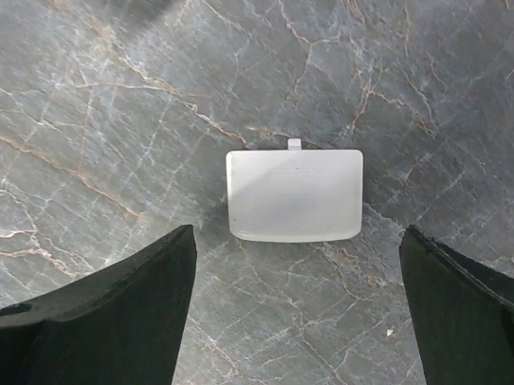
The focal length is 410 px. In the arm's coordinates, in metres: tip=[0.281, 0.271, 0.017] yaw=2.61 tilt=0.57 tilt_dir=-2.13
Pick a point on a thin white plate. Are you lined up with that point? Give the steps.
Thin white plate: pixel (294, 187)
Spot straight below the gripper: (297, 224)
Gap right in the image ~ -0.001 m
Gap up in the image ~ 0.014 m
Image right, in the arm's axes = (cos(yaw), sin(yaw)) = (cos(2.61), sin(2.61)) = (-0.862, 0.507)
Image up, in the arm's axes = (-sin(yaw), cos(yaw)) = (-0.507, -0.862)
Move = gap right * image right + gap up * image up = -0.001 * (-0.862, 0.507) + 0.014 * (-0.507, -0.862) = (-0.006, -0.013) m
Target = tip + move = (0.281, 0.271) + (-0.006, -0.013) = (0.275, 0.258) m
Distance to move = sqrt((-0.006)**2 + (-0.013)**2) = 0.014 m
Lined up (within 0.02 m)? 0.014 < 0.02, so yes
